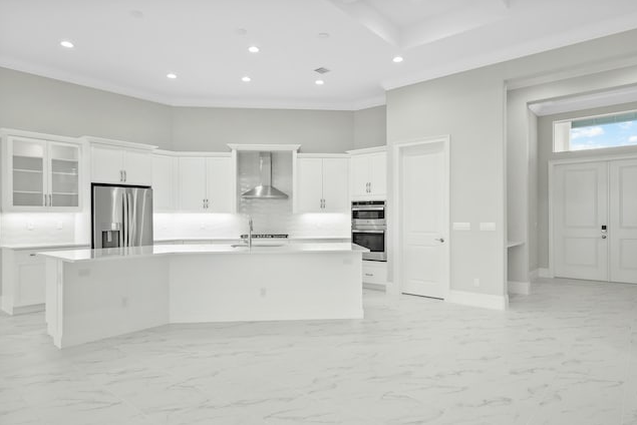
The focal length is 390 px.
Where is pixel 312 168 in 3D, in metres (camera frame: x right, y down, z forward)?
(-0.11, -0.78, 7.03)

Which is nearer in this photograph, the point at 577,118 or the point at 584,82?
the point at 584,82

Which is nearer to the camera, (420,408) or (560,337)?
(420,408)

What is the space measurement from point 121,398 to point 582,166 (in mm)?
8163

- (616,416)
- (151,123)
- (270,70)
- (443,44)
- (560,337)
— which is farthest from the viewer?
(151,123)

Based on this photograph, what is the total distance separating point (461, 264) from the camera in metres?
5.42

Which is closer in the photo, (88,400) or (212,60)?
(88,400)

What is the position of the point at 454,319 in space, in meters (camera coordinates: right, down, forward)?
(1.63, 1.27, 4.67)

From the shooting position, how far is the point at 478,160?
528cm

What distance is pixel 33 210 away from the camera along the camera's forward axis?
5.16m

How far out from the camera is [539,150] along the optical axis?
7.77 meters

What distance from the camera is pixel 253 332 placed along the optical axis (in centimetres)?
416

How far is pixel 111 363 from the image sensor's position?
10.8 ft

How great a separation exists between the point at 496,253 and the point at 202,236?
4.97 meters

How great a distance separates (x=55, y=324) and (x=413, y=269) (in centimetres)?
457

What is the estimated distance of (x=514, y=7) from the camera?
4061 millimetres

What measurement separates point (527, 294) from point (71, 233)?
7.02 metres

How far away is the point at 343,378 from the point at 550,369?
1680 millimetres

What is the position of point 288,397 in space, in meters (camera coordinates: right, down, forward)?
(-0.20, 1.26, 2.67)

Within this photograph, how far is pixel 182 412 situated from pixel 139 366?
975mm

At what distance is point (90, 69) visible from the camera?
563 cm

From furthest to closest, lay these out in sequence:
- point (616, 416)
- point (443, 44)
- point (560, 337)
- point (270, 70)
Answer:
point (270, 70)
point (443, 44)
point (560, 337)
point (616, 416)

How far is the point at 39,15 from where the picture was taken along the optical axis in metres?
4.11
